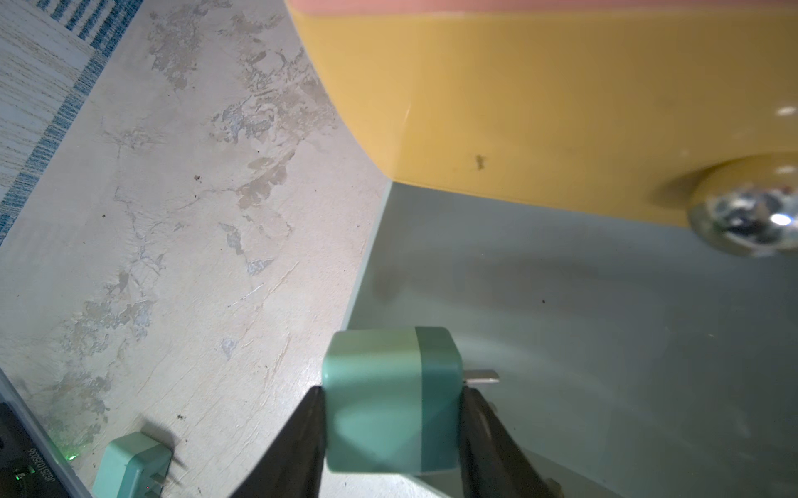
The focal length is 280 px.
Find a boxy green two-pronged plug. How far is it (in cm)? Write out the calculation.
Position in the image: (134, 465)
Endpoints: (102, 459), (165, 480)
Apparent span = √((165 − 102)² + (480 − 459)²) = 66 px
True span ≈ 5.2 cm
Distance = focal length × true span ÷ apparent span = 280 × 5.2 ÷ 66 = 22.1 cm
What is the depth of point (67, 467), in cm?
27.2
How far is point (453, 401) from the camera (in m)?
0.083
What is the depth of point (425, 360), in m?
0.084
